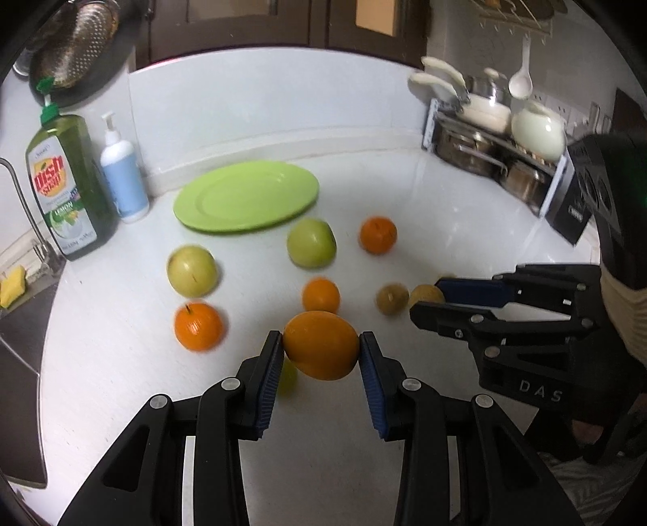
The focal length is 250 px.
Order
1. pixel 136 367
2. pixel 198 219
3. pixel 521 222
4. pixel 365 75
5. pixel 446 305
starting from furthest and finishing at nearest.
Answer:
pixel 365 75 > pixel 521 222 > pixel 198 219 > pixel 136 367 > pixel 446 305

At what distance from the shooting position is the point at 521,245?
31.1cm

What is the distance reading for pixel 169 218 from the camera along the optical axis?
0.319m

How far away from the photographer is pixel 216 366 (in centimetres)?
17.2

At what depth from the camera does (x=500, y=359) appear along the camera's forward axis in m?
0.075

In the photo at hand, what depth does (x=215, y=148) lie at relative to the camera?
15.52 inches

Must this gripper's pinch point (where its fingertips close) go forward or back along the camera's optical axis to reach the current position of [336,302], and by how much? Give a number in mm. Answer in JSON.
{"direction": "forward", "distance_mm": 68}

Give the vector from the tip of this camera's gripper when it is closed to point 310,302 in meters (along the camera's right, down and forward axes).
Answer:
(-0.007, -0.014, 0.063)

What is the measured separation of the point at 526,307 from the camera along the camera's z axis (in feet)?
0.722

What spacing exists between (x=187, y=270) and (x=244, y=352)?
0.085m

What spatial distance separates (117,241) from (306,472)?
1.251 ft

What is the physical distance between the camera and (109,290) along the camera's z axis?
215mm

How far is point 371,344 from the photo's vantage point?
0.103m

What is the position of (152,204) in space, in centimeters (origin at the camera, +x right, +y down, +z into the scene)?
(-29.9, -12.6, 35.5)

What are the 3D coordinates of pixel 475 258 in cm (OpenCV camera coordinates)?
(20.3, -2.2, 27.8)

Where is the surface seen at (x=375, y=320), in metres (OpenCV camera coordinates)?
(0.048, 0.039, 0.210)

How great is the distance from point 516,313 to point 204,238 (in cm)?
38.6

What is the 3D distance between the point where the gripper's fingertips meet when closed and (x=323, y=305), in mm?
63

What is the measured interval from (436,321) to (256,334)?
13.8cm

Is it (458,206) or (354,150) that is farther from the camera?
(354,150)

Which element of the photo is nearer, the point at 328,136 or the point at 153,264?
the point at 153,264

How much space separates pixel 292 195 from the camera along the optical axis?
0.344 metres

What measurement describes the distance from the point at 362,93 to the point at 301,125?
0.173 meters

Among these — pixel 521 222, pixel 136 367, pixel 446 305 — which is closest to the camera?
pixel 446 305

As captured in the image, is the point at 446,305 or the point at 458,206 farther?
the point at 458,206

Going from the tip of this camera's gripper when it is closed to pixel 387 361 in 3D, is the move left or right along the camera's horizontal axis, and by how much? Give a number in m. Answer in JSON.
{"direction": "right", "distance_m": 0.027}

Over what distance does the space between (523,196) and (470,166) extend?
164 mm
